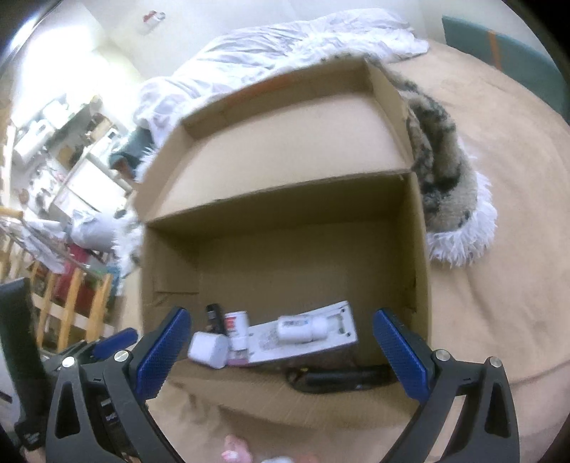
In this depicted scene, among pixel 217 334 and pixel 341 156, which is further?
pixel 217 334

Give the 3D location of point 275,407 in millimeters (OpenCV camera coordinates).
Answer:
(-7, 138, 152)

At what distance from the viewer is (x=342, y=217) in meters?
0.226

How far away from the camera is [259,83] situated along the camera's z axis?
9.19 inches

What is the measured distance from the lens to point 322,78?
0.701ft

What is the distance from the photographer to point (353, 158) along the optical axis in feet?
0.486

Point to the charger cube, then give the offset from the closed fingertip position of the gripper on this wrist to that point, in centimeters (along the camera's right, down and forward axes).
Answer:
[208,351], offset (-9.0, 8.8, 10.1)

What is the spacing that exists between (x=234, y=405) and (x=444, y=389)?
0.563 ft

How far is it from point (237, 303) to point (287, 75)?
1.009 ft

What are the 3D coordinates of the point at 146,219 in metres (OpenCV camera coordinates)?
(-0.165, -0.033, 0.227)

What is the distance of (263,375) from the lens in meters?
0.222

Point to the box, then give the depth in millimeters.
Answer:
[285,256], 263 millimeters

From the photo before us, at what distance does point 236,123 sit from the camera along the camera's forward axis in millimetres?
280

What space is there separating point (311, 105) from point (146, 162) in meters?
0.253

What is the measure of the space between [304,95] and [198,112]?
162 millimetres

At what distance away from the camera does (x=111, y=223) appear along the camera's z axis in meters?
1.523

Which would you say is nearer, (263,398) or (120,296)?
(263,398)

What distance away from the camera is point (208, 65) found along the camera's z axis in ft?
2.671
